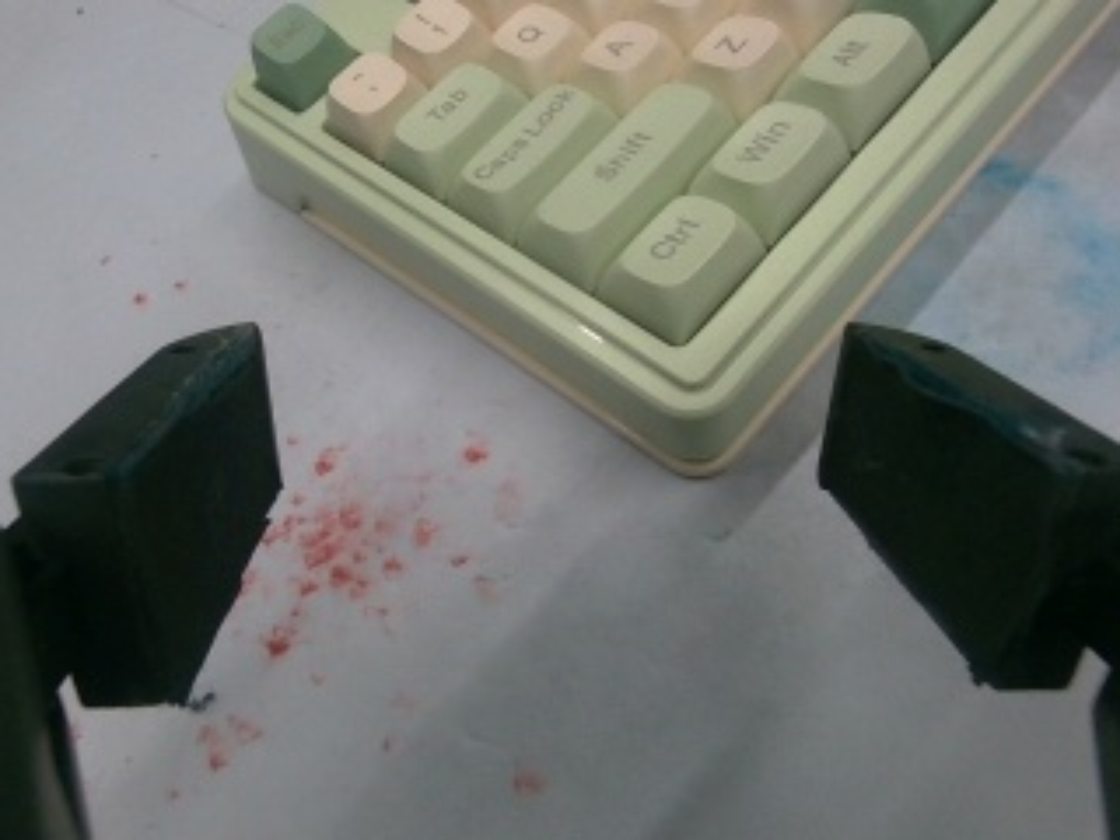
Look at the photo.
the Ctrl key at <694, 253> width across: 22 mm
